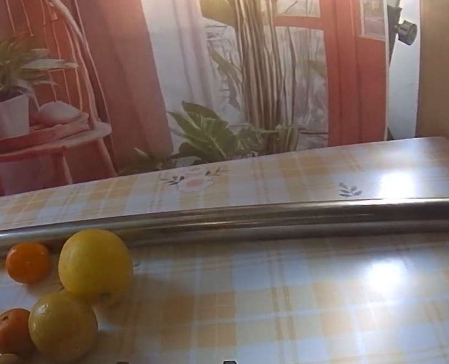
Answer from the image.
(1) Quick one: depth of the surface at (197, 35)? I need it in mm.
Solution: About 646 millimeters
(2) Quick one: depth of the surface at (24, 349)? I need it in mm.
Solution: About 238 millimeters
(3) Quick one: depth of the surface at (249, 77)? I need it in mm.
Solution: About 675 millimeters
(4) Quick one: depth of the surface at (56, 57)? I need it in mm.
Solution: About 673 millimeters
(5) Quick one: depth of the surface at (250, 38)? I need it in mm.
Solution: About 638 millimeters
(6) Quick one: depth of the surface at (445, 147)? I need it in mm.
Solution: About 459 millimeters
